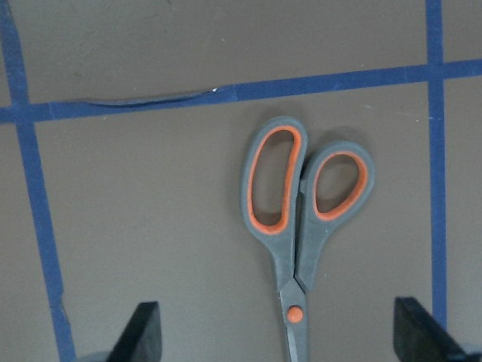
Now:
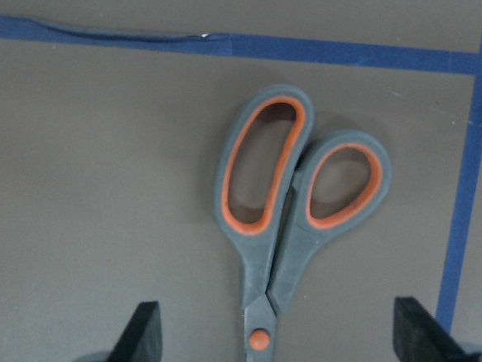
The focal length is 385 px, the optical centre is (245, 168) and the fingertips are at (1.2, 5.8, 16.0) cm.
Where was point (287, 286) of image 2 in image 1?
[309, 268]
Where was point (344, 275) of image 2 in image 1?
[352, 253]
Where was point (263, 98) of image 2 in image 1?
[267, 130]
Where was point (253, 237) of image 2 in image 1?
[277, 235]
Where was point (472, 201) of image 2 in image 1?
[444, 179]
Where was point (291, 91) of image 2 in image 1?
[287, 121]
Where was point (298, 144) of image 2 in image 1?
[299, 159]
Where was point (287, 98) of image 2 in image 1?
[285, 126]
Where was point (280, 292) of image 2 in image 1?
[305, 274]
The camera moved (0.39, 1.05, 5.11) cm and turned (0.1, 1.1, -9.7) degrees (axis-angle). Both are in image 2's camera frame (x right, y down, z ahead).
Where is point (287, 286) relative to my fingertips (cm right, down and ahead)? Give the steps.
Match in image 1: (309, 268)
Lens distortion: small
With the camera's turn undone = (309, 268) rotated by (-0.1, -1.1, 9.7) degrees = (284, 277)
Parallax in y = 277 - 286 = -9 px, too small to triangulate
Depth ≈ 18.1 cm
Right of the camera = (x - centre x) * depth / focal length = (287 - 245) * 18.1 / 385 = 2.0 cm
Down from the camera = (y - centre y) * depth / focal length = (286 - 168) * 18.1 / 385 = 5.5 cm
From the fingertips = (right, down, depth) - fingertips = (2.0, 5.5, 18.1) - (1.2, 5.8, 16.0) = (0.8, -0.3, 2.1) cm
Between the fingers? no
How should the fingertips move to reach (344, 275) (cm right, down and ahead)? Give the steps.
Match in image 1: (352, 253)
Lens distortion: small, but the shift is too small to rely on once the turn is undone
Depth ≈ 19.0 cm
Right of the camera = (x - centre x) * depth / focal length = (344 - 245) * 19.0 / 385 = 4.9 cm
Down from the camera = (y - centre y) * depth / focal length = (275 - 168) * 19.0 / 385 = 5.3 cm
From the fingertips = (right, down, depth) - fingertips = (4.9, 5.3, 19.0) - (1.2, 5.8, 16.0) = (3.7, -0.5, 3.0) cm
Between the fingers? no
